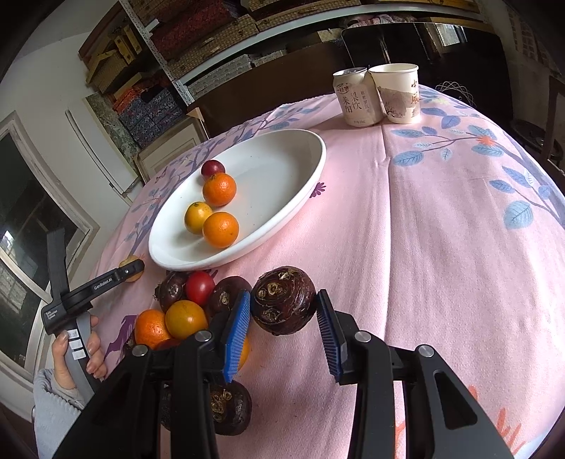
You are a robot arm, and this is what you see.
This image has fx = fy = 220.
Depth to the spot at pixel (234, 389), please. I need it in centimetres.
around 11.3 centimetres

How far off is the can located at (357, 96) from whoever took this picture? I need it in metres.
around 0.244 metres

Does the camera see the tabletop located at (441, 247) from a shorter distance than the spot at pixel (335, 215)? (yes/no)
yes

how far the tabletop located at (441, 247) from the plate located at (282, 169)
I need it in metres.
around 0.211 metres

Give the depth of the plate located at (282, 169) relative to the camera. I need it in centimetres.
around 27.5 centimetres

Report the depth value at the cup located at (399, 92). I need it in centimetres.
around 20.5 centimetres

